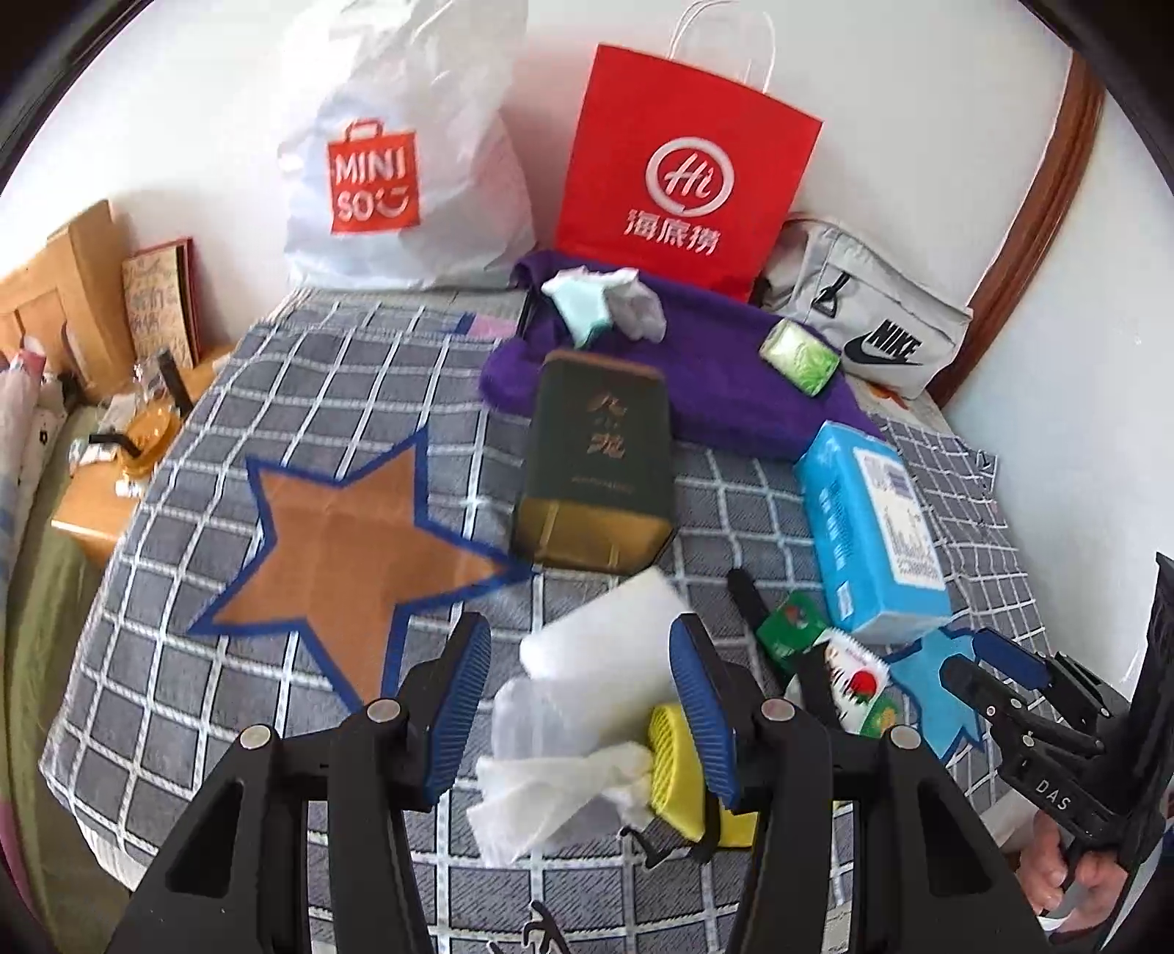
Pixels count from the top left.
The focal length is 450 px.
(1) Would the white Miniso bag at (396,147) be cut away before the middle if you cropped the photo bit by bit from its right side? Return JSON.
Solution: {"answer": "no"}
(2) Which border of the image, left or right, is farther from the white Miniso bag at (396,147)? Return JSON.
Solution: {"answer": "right"}
